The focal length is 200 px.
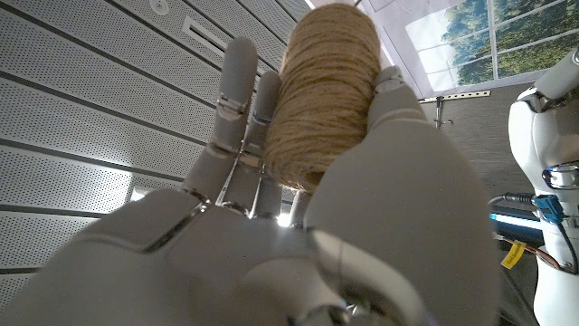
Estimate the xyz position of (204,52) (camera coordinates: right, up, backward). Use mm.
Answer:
(-319, 387, -721)

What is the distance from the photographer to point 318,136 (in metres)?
0.088

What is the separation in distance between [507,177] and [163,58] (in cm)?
218.4

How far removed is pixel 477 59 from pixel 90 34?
1199 millimetres

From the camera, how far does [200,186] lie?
0.294ft

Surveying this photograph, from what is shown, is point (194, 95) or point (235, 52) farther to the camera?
point (194, 95)

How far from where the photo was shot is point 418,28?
0.657 metres

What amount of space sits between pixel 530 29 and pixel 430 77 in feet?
0.930

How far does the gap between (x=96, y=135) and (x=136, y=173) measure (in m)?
0.133

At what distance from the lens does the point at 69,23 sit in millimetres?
498

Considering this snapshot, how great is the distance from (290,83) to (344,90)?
0.092 ft

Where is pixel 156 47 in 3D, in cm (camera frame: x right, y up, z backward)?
(-42.2, 34.9, -62.0)

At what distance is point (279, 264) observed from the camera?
5.8 cm

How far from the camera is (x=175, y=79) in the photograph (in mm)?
666

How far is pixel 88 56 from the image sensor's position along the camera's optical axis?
523 millimetres

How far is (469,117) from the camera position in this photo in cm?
167.7

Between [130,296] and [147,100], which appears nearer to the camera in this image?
[130,296]

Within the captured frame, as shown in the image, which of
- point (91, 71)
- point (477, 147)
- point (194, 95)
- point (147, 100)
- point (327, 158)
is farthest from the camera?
point (477, 147)

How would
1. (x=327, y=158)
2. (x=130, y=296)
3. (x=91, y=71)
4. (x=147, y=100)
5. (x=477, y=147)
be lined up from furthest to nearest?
(x=477, y=147), (x=147, y=100), (x=91, y=71), (x=327, y=158), (x=130, y=296)

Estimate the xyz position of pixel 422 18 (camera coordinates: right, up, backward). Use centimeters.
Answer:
(40.2, 43.3, -62.3)

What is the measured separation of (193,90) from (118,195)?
0.384 meters

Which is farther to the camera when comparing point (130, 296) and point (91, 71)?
point (91, 71)

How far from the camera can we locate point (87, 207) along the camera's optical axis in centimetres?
56.1
